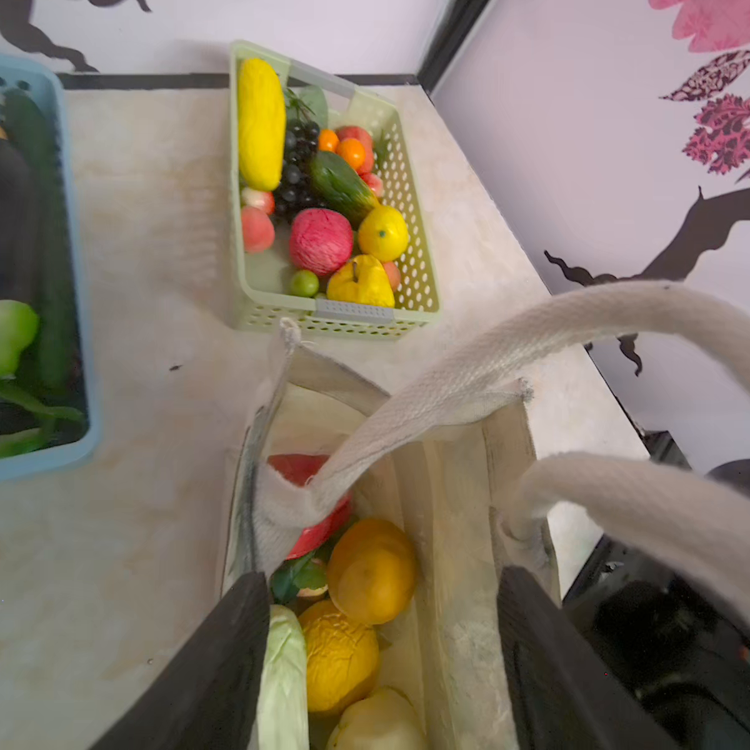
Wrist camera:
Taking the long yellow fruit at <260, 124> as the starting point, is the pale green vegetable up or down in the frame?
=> Down
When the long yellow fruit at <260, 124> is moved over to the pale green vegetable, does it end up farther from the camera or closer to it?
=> Closer
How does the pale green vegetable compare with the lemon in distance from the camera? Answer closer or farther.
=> Closer
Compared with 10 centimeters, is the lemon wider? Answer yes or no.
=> No
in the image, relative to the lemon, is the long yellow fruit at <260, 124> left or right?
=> Left
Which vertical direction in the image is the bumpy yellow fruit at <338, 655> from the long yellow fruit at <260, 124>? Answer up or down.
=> Down
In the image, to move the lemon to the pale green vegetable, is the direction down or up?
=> Down
